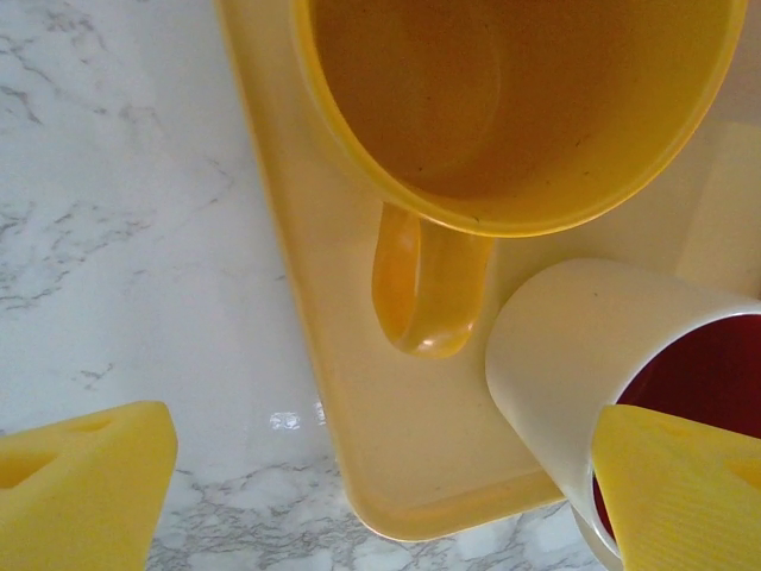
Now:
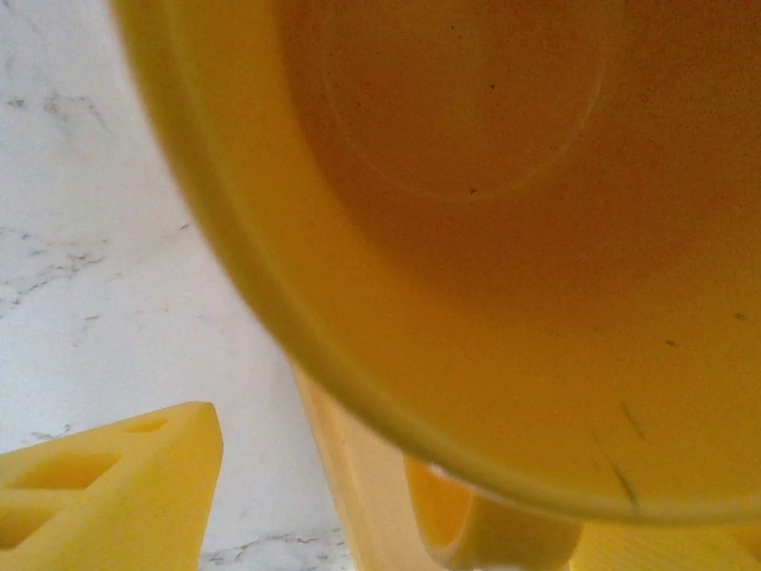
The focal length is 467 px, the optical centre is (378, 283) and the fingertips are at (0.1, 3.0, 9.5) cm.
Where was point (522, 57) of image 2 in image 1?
[447, 78]
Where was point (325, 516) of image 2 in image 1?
[316, 445]
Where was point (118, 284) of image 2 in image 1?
[161, 245]
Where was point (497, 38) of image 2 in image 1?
[430, 66]
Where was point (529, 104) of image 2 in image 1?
[454, 108]
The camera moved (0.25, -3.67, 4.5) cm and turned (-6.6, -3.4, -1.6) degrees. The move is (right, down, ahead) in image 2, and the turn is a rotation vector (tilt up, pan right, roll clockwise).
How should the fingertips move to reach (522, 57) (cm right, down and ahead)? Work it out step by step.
In image 1: (447, 78)
Lens distortion: small
With the camera's turn undone = (447, 78) rotated by (6.6, 3.4, 1.6) degrees = (488, 10)
Parallax in y = 10 - 57 = -47 px
Pixels from centre = 10 - 283 = -273 px
Depth = (focal length × move down - pixels from centre × move ahead) / parallax = (467 × (-3.67) - (-273) × 4.5) / (-47) = (-1713.89 - (-1228.5)) / (-47) = -485.39 / (-47) = 10.3 cm
Right of the camera = (x - centre x) × depth / focal length = (522 - 378) × 10.3 / 467 = 3.2 cm
Down from the camera = (y - centre y) × depth / focal length = (57 - 283) × 10.3 / 467 = -5.0 cm
Offset = (right, down, depth) - fingertips = (3.2, -5.0, 10.3) - (0.1, 3.0, 9.5) = (3.1, -8.0, 0.8) cm
Would the fingertips close on that exact spot? no
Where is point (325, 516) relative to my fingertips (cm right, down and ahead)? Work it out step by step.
In image 1: (316, 445)
Lens distortion: small
With the camera's turn undone = (316, 445) rotated by (6.6, 3.4, 1.6) degrees = (342, 385)
Parallax in y = 385 - 516 = -131 px
Pixels from centre = 385 - 283 = 102 px
Depth = (focal length × move down - pixels from centre × move ahead) / parallax = (467 × (-3.67) - 102 × 4.5) / (-131) = (-1713.89 - 459) / (-131) = -2172.89 / (-131) = 16.6 cm
Right of the camera = (x - centre x) × depth / focal length = (325 - 378) × 16.6 / 467 = -1.9 cm
Down from the camera = (y - centre y) × depth / focal length = (516 - 283) × 16.6 / 467 = 8.3 cm
Offset = (right, down, depth) - fingertips = (-1.9, 8.3, 16.6) - (0.1, 3.0, 9.5) = (-2.0, 5.3, 7.1) cm
Would the fingertips close on that exact spot? no
